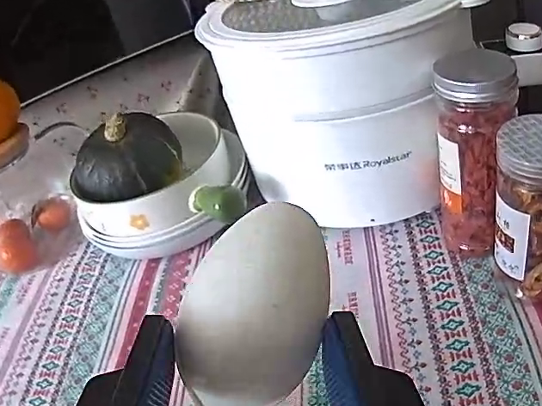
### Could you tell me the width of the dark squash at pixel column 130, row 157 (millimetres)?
95 millimetres.

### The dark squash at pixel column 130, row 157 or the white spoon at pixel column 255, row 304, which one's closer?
The white spoon.

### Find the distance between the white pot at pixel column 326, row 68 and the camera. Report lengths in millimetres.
339 millimetres.

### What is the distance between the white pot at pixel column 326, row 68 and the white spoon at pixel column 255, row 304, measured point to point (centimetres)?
25.1 centimetres.

